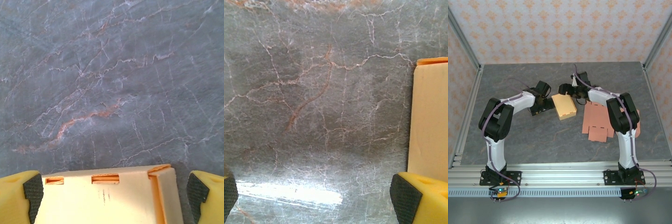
<question>In image terms, is the box @ (435, 116) left of the end effector?
a: No
b: Yes</question>
<answer>a</answer>
<question>How much more must the gripper move forward for its fingers to be level with the box @ (435, 116)?</question>
<answer>0.008 meters.</answer>
